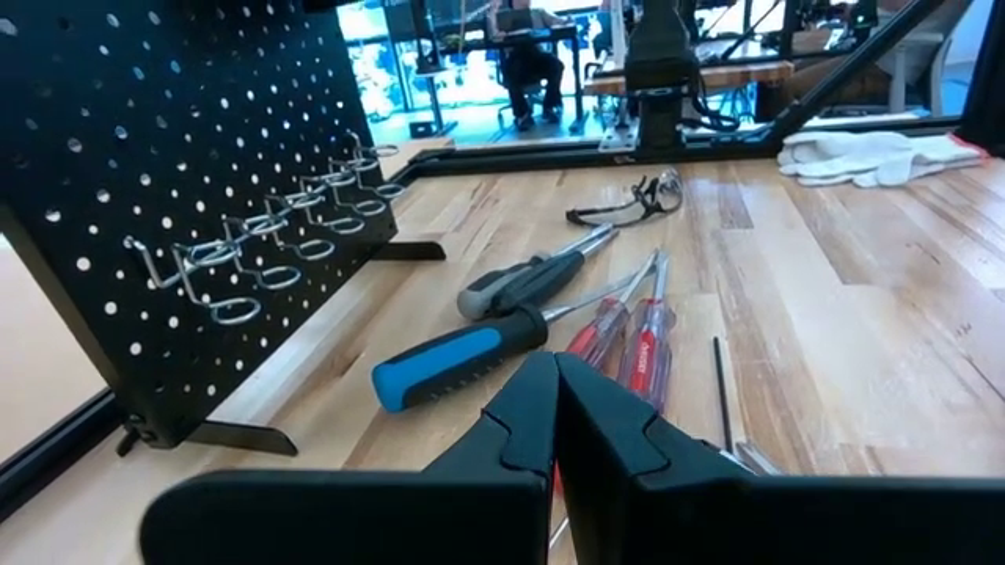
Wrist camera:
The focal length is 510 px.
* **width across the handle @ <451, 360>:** 36mm.
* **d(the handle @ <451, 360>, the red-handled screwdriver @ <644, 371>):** 124mm.
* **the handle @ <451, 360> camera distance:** 332mm.
